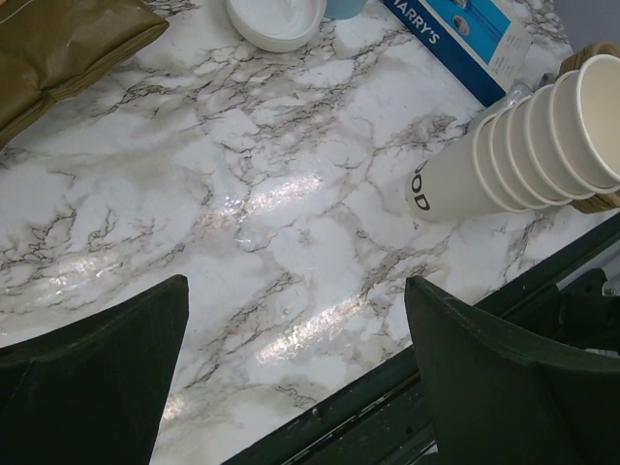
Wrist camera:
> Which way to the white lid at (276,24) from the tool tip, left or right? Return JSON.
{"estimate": "left"}
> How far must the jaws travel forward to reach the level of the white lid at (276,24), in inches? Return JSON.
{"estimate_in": 11.6}
